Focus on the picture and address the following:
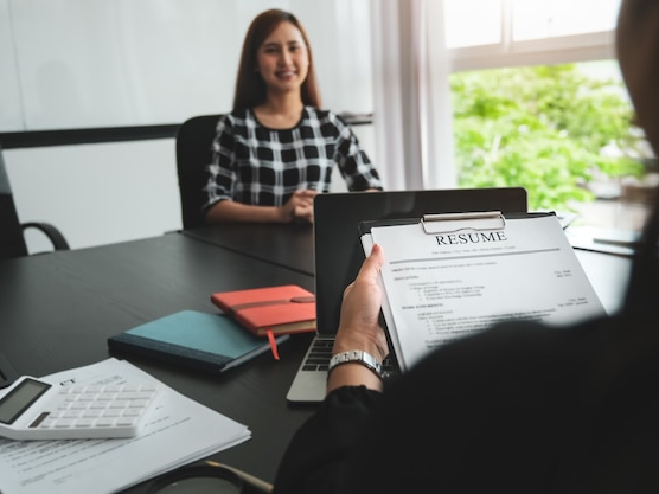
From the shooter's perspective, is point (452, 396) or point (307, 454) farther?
point (307, 454)

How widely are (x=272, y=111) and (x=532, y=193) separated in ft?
7.51

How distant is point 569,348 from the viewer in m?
0.46

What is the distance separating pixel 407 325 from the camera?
0.78m

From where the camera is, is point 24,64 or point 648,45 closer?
point 648,45

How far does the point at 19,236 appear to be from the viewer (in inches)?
83.8

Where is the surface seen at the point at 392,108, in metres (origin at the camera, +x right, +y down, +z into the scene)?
(0.34, -0.75, 3.61)

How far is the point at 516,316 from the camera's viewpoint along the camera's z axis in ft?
2.63

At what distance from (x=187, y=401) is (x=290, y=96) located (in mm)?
1738

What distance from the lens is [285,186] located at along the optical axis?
7.97ft

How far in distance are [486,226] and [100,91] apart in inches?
96.1

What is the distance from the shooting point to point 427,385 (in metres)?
0.48

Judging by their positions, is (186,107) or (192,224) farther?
(186,107)

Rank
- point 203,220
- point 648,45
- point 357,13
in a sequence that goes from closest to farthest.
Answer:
point 648,45 → point 203,220 → point 357,13

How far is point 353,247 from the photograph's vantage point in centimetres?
102

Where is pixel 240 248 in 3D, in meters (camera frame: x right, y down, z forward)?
(-0.23, 0.00, 1.73)

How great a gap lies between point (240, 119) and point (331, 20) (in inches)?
65.5

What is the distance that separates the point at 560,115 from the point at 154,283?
12.1 ft

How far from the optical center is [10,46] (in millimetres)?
2671

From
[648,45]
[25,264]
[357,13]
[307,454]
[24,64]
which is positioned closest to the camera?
[648,45]

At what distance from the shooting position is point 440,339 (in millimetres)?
761

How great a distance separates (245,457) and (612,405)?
1.43 ft

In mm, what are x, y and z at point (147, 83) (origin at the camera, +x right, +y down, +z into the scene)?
(-826, -743, 3051)
